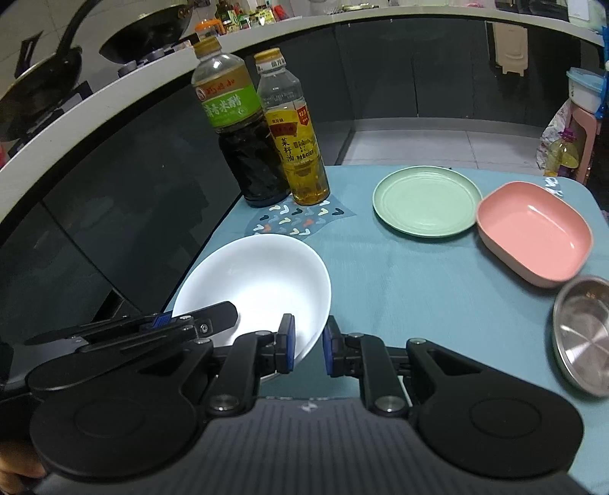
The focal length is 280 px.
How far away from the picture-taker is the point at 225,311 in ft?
0.549

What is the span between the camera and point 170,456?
36 mm

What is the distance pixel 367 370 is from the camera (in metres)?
0.073

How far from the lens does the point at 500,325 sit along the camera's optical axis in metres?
0.207

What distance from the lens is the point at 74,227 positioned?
29.2cm

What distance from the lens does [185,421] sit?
0.046 meters

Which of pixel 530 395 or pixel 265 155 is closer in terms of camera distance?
pixel 530 395

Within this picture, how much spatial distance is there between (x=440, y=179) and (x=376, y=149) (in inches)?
47.77

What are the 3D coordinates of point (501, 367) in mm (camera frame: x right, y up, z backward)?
(164, -97, -182)

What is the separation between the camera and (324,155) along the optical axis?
1164mm

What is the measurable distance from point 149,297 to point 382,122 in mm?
1570

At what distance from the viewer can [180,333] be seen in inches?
5.08

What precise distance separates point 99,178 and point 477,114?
5.595 ft

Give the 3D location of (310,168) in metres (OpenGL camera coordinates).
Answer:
(0.005, 0.109, -0.357)

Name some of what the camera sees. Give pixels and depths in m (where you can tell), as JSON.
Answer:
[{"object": "green plate", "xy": [426, 200], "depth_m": 0.336}, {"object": "white bowl", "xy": [259, 282], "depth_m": 0.185}, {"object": "pink rounded dish", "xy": [533, 236], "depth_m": 0.251}, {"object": "yellow oil bottle", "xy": [297, 145], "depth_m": 0.329}, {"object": "small steel bowl", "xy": [582, 335]}, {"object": "dark vinegar bottle", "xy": [244, 133], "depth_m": 0.344}]

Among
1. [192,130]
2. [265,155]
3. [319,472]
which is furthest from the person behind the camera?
[192,130]

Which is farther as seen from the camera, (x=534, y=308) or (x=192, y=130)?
(x=192, y=130)

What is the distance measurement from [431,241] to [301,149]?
0.620 feet
